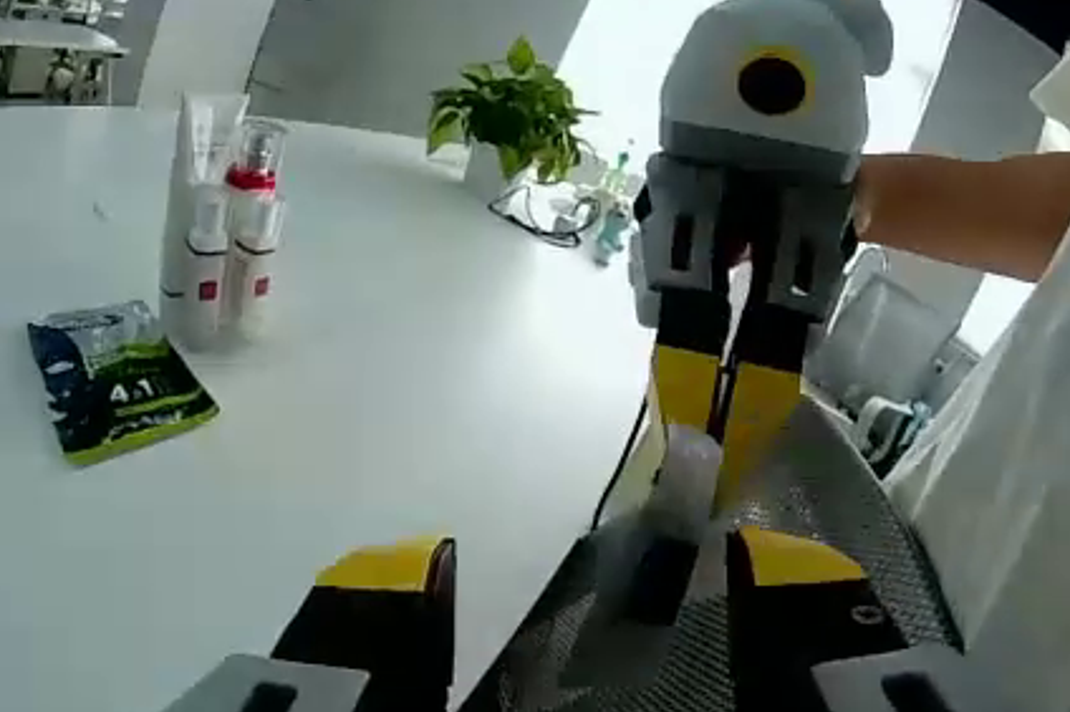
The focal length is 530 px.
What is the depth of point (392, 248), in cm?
67.5
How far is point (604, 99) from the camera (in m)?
2.51
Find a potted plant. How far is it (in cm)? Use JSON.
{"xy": [516, 112], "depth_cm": 110.9}
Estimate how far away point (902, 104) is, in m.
2.12
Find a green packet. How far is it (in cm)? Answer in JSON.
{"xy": [135, 362], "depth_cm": 26.6}
